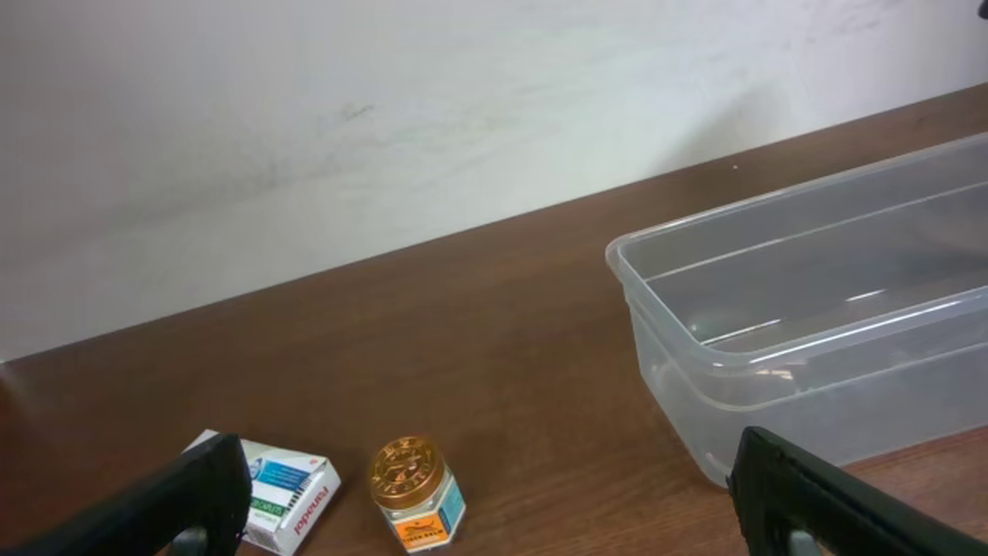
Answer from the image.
Operator: Looking at the gripper, is the yellow label off to its left or its right?
Robot: Left
Operator: Do you know how far the fingertips are from the container at pixel (808, 291)? No need to be exact. Write numbers in words.
Robot: Thirty-three centimetres
Operator: How far are the tips of the gripper jaws from the box at pixel (294, 476)? No need to be exact. Write numbers in words.
Robot: Twenty-five centimetres
Operator: please estimate depth for the jar
No need to be exact. Write numbers in words.
Robot: Twenty-five centimetres
Operator: My fingers vs the jar: how far apart, left to right? No need to be exact. Write numbers in words.
Robot: Four centimetres left
Operator: How far away from the viewer does the yellow label sit? No need to be exact. Write numbers in words.
Robot: Twenty-six centimetres
